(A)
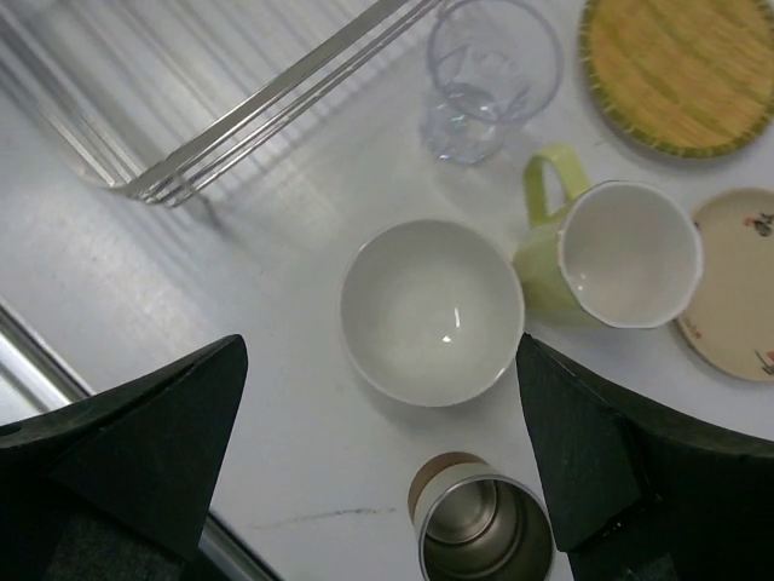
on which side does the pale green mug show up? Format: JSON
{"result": "right"}

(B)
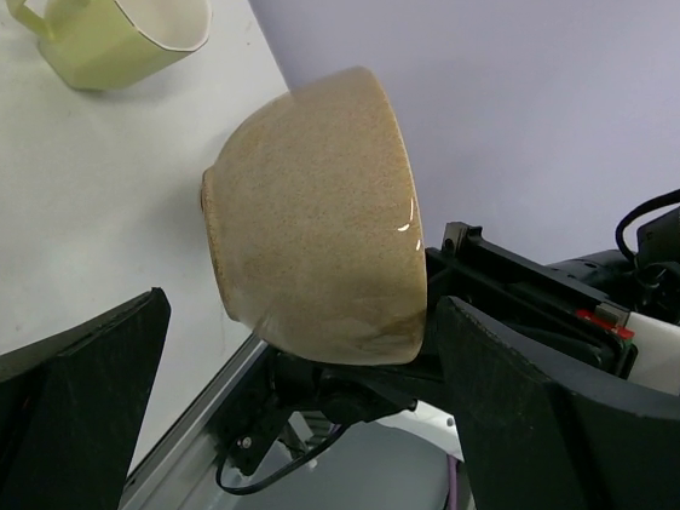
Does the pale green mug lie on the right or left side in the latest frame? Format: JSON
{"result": "left"}

